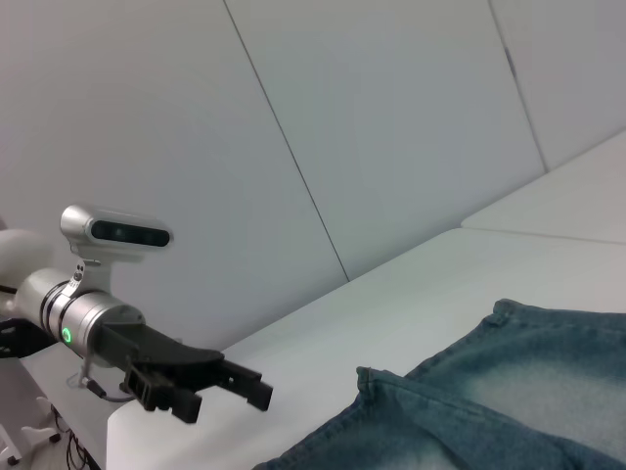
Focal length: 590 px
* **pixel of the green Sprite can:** No green Sprite can visible.
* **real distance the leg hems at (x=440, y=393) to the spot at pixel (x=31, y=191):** 598 millimeters.
